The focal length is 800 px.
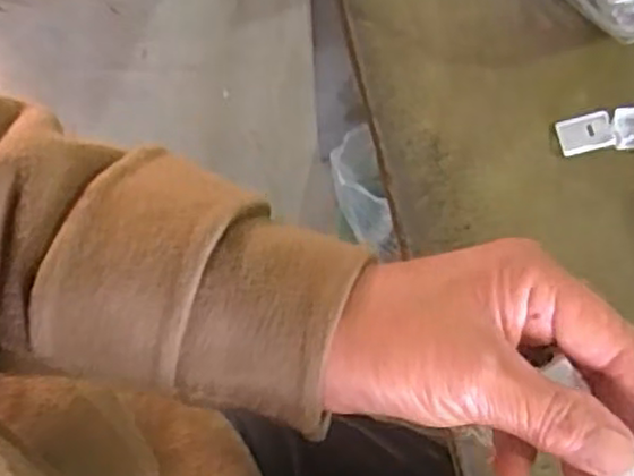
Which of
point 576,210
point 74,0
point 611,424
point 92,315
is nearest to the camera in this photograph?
point 611,424

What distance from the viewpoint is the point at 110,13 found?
128.8 cm

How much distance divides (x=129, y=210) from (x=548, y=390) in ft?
0.498

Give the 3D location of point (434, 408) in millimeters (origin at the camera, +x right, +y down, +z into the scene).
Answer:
(37, 54, 248)

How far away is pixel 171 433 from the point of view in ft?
1.562

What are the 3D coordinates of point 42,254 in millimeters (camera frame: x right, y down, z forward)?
(-91, 6, 275)

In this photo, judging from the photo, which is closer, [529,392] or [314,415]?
[529,392]

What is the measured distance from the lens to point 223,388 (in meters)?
0.284

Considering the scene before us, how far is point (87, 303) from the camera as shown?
0.270 m

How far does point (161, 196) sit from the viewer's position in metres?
0.282

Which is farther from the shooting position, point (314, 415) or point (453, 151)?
point (453, 151)

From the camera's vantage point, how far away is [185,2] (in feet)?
4.254

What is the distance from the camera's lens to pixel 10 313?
0.945ft

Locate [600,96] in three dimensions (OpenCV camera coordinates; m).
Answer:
(0.147, -0.073, 0.407)

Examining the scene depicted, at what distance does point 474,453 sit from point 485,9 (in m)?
0.236

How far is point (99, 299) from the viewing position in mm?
269

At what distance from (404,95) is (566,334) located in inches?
7.68

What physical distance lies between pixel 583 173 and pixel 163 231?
0.225m

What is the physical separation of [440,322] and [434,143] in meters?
0.169

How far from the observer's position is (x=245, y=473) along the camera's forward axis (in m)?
0.475

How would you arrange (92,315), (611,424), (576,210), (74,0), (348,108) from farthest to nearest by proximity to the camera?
(74,0), (348,108), (576,210), (92,315), (611,424)

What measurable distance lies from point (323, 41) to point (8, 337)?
64.9cm

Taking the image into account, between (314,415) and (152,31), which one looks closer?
(314,415)
